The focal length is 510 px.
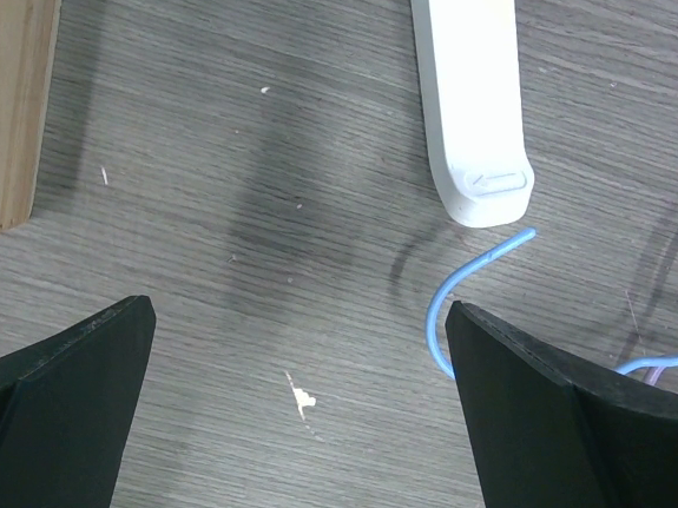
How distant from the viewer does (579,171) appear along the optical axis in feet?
0.680

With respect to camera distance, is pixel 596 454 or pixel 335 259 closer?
pixel 596 454

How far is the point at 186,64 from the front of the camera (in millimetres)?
184

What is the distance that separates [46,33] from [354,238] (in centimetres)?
13.4

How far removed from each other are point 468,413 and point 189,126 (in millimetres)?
139

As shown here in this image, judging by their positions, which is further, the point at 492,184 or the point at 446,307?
the point at 446,307

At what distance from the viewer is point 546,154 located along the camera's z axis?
204mm

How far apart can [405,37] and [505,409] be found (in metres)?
0.139

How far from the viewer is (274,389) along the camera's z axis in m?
0.216

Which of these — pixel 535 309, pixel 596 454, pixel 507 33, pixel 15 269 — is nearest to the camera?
pixel 596 454

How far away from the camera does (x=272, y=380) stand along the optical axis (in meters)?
0.215

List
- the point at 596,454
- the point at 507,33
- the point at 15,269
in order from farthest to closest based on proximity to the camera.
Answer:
the point at 15,269
the point at 507,33
the point at 596,454

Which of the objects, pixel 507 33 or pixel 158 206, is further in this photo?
pixel 158 206

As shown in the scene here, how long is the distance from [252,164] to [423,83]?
0.229 feet

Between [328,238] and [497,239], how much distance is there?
68 millimetres

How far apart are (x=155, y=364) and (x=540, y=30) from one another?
201mm

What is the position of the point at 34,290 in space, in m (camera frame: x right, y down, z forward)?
(-0.123, 0.015, 0.197)

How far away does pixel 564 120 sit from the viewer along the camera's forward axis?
0.202 m

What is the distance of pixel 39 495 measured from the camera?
8.5 centimetres

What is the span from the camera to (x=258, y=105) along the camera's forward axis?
19.0 cm

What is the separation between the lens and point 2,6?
0.140 m

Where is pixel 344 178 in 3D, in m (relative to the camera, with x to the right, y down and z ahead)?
(0.002, -0.029, 0.199)

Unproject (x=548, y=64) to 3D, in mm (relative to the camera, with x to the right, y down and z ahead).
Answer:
(79, -72, 197)
